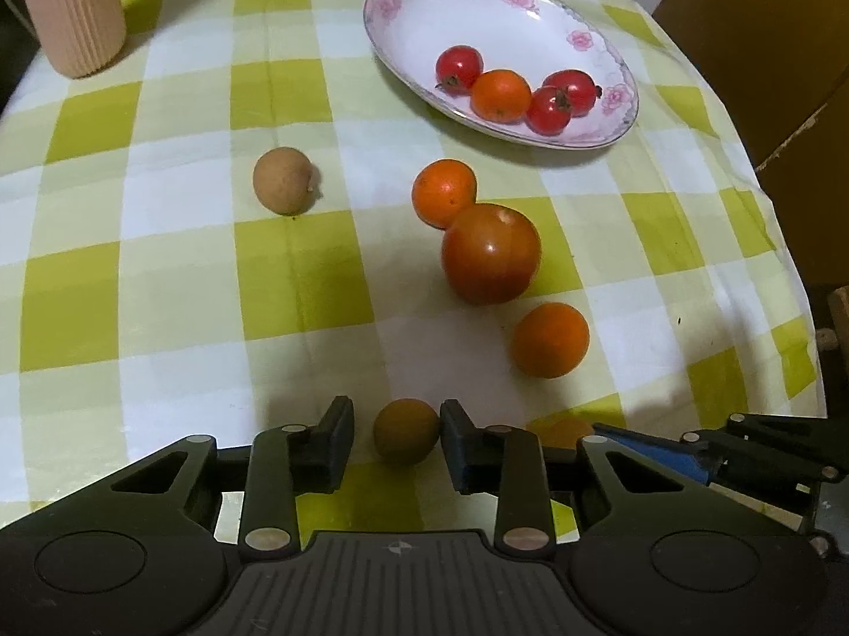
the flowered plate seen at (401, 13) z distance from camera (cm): 24
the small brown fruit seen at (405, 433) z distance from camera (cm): 15
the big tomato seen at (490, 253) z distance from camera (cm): 17
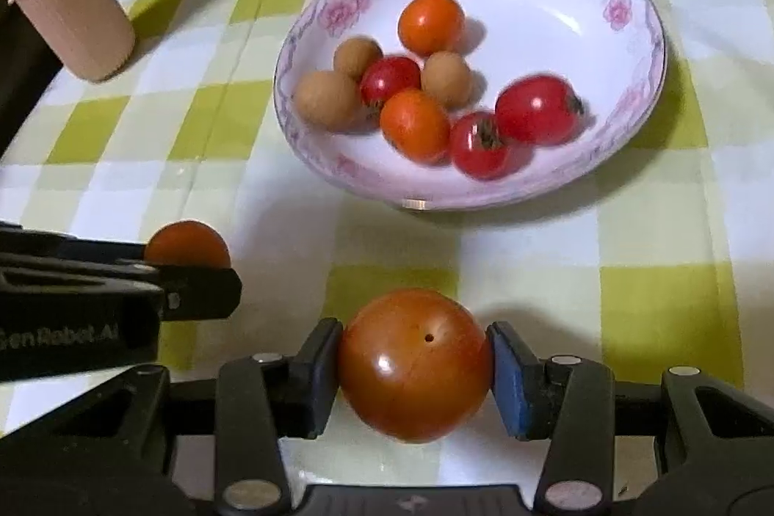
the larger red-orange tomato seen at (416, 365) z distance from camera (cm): 12
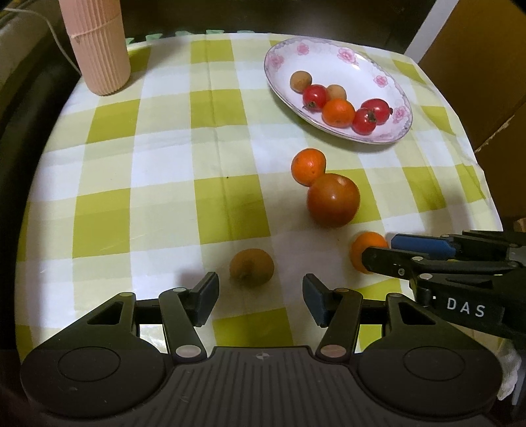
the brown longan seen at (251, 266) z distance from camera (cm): 17
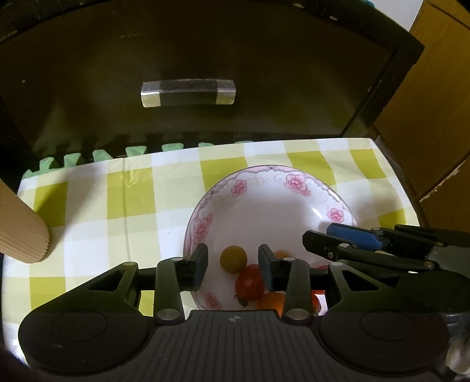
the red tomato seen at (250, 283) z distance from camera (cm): 18
